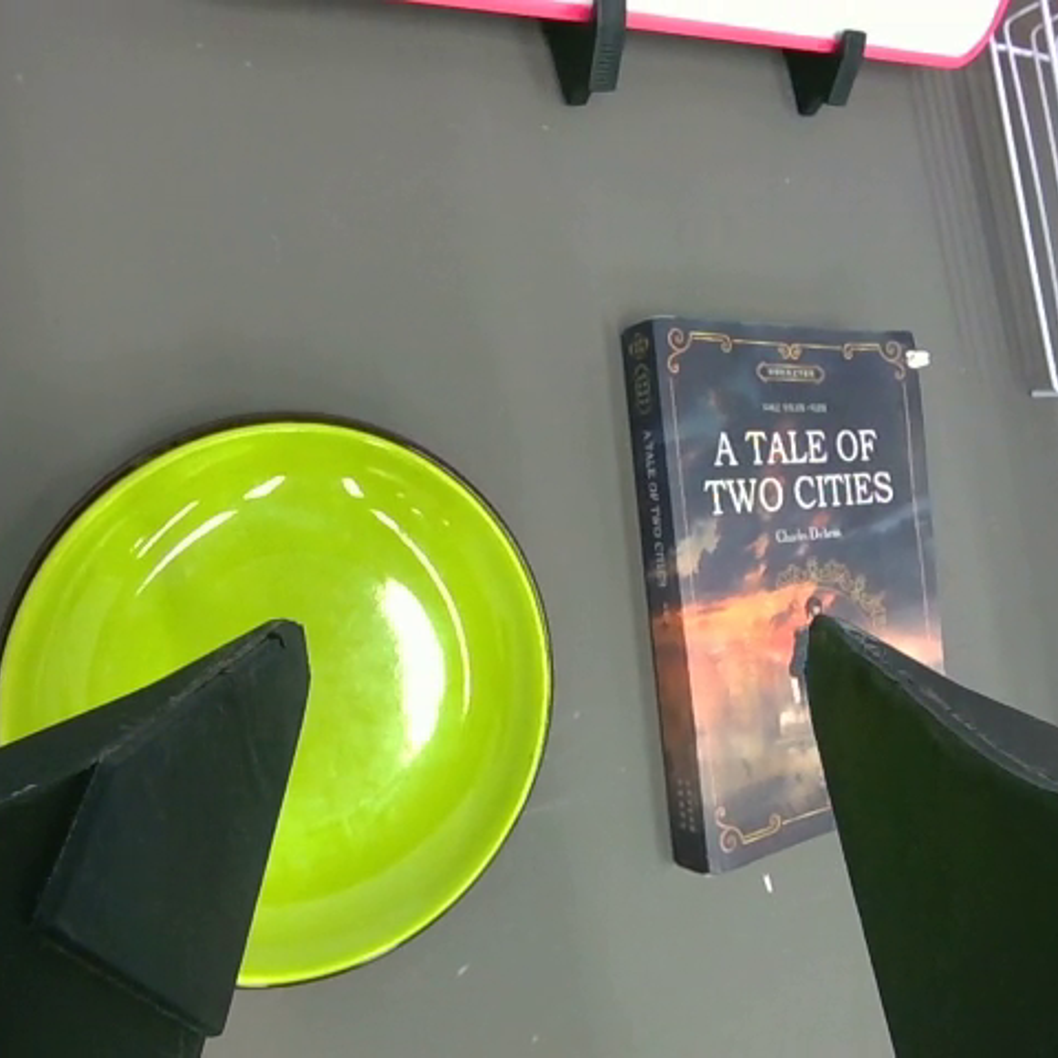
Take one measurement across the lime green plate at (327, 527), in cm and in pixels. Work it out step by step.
Physical size ≈ 15.2 cm
Opposite edges: (103, 487), (485, 862)
Size in pixels = √((485 - 103)² + (862 - 487)²) = 535 px
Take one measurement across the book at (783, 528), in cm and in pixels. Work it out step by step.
Physical size ≈ 20.6 cm
Opposite edges: (772, 327), (802, 837)
Size in pixels = √((802 - 772)² + (837 - 327)²) = 511 px
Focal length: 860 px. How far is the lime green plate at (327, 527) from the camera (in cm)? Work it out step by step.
Depth = focal length × physical size / size in pixels = 860 × 15.2 / 535 = 24.4 cm
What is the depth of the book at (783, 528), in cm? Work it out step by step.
Depth = focal length × physical size / size in pixels = 860 × 20.6 / 511 = 34.7 cm
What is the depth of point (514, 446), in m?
0.308
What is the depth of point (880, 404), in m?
0.382
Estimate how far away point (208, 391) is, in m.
0.252
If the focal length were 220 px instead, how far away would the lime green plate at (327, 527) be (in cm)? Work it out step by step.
Depth = focal length × physical size / size in pixels = 220 × 15.2 / 535 = 6.3 cm
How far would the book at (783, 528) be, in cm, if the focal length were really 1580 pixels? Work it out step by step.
Depth = focal length × physical size / size in pixels = 1580 × 20.6 / 511 = 63.7 cm
